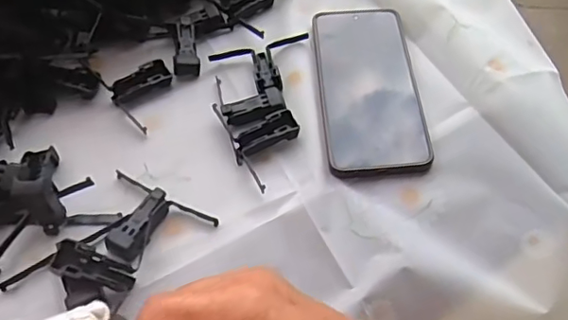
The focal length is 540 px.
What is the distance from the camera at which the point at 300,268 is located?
1.159 ft

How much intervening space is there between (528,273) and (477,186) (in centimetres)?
6.8

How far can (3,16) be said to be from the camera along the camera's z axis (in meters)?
0.441

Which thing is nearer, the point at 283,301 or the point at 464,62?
the point at 283,301

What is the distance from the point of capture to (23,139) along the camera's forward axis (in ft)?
1.364

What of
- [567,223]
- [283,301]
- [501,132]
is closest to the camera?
[283,301]

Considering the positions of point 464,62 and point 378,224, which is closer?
point 378,224

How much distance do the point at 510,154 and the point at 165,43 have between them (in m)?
0.300

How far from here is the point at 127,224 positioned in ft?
1.199

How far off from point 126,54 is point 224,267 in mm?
213

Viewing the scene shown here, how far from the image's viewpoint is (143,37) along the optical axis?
47.5cm

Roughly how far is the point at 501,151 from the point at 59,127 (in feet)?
1.090

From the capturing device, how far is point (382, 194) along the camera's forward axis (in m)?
0.378

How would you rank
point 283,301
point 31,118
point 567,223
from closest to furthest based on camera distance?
point 283,301, point 567,223, point 31,118

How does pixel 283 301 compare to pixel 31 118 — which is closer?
pixel 283 301

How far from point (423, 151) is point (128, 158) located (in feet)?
0.717

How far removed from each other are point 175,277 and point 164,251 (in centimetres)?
2.0

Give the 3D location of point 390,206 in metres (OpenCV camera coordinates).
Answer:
(0.076, 0.033, 0.372)

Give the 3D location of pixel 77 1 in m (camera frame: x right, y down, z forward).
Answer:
(-0.160, -0.125, 0.434)

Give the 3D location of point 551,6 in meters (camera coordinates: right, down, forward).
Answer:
(0.686, -0.393, 1.295)

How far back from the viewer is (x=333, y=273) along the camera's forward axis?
34.4 cm

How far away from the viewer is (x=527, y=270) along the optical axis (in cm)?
33.7

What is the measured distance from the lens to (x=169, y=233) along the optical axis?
37.3cm
